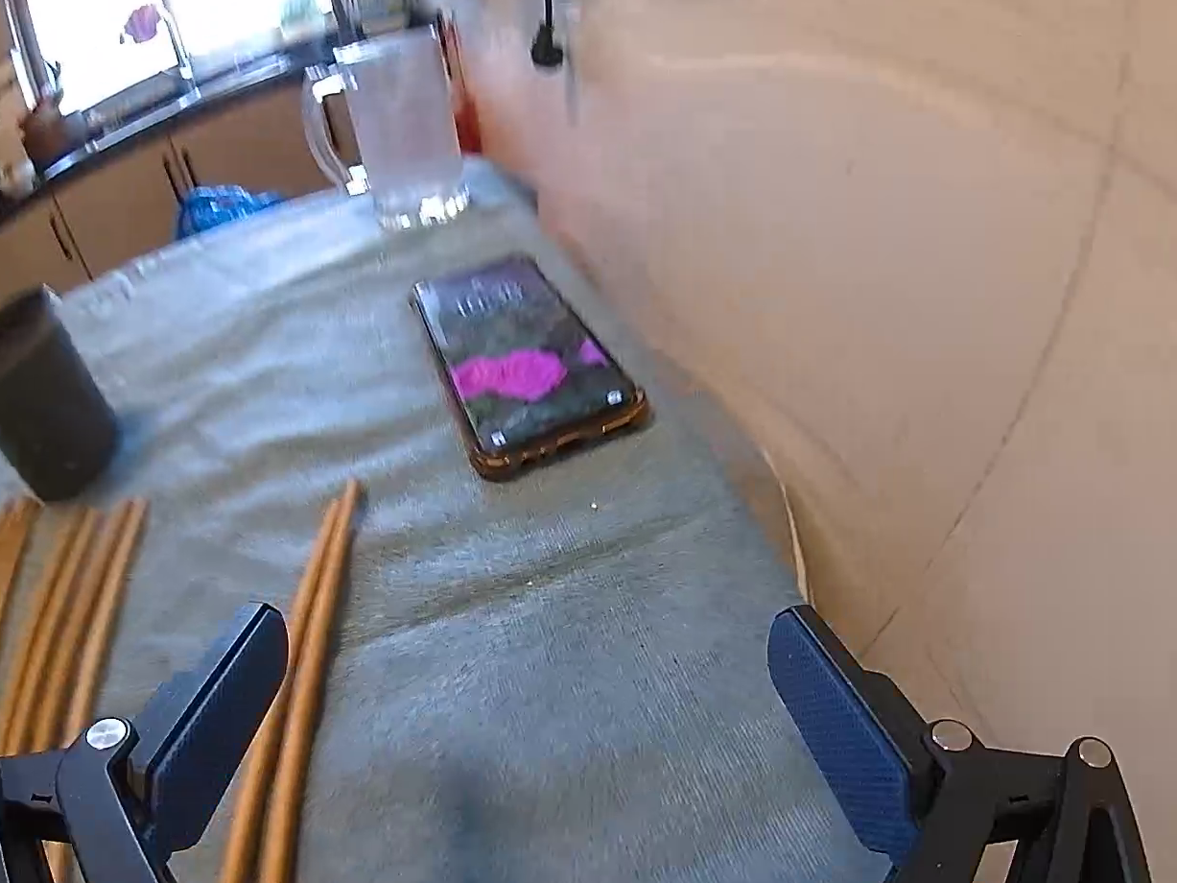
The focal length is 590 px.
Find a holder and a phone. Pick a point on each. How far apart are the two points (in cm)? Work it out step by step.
Holder: pixel (36, 399), depth: about 22.9 cm
Phone: pixel (530, 361), depth: about 28.2 cm
Gap across the image: about 26.0 cm
Depth gap = 28.2 - 22.9 = 5.3 cm
Distance = sqrt(gap across the image^2 + depth gap^2) = sqrt(26.0^2 + 5.3^2) = 26.5 cm
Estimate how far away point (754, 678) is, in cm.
16.8
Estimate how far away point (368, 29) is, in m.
1.405
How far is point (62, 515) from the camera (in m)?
0.255
